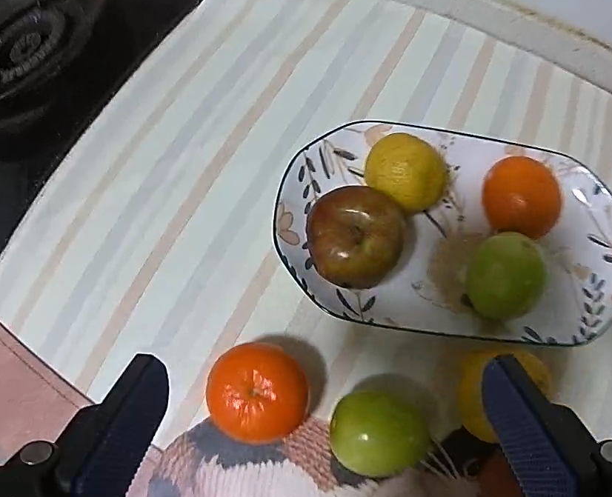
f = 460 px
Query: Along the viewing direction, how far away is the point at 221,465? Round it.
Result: Maybe 28 cm.
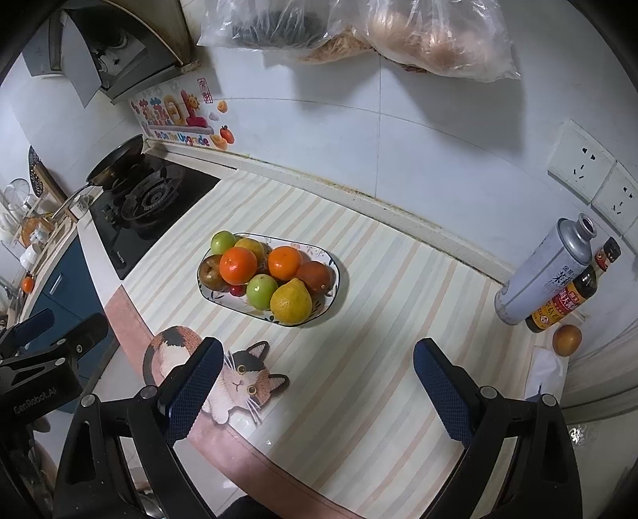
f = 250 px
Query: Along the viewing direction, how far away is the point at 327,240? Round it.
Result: Maybe 48 cm.
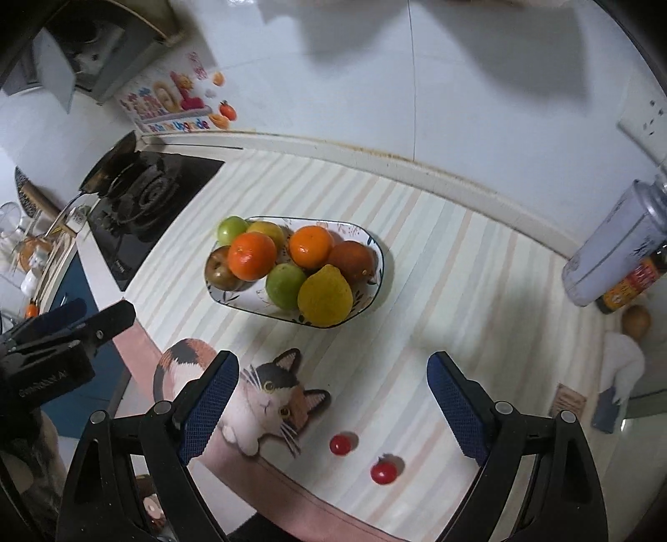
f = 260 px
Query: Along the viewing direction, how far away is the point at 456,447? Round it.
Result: Maybe 23 cm.
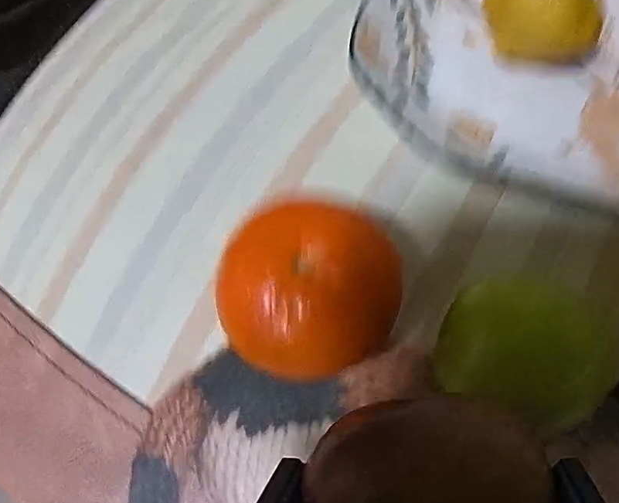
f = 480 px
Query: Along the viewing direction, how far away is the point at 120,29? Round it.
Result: Maybe 28 cm.
